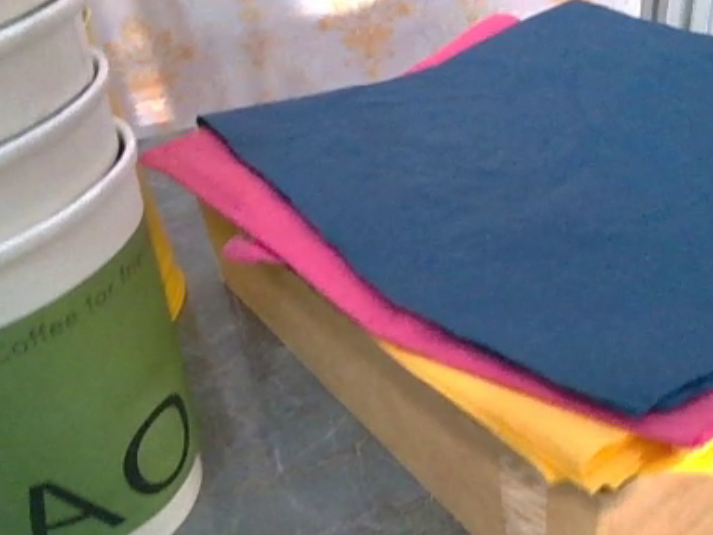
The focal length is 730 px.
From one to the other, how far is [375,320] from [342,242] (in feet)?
0.107

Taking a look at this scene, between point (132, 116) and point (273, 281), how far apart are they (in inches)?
11.12

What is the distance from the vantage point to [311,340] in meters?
0.238

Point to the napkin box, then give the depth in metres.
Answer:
(500, 463), 0.158 metres

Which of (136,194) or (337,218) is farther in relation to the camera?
(337,218)

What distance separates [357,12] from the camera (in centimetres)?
47.6

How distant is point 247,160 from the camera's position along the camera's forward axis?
23.7 cm

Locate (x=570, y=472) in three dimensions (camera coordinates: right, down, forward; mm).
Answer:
(40, 38, 132)

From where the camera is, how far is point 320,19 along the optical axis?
1.552 feet

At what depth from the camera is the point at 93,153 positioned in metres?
0.147

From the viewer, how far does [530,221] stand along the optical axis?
0.202 m

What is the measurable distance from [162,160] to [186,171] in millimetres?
13

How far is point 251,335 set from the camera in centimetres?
28.1

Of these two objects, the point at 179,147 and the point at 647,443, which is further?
the point at 179,147

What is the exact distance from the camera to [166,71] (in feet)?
1.543

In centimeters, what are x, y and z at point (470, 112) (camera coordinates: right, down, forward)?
(4.2, -5.6, 26.9)

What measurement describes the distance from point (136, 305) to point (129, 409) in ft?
0.089

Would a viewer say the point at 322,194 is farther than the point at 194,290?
No
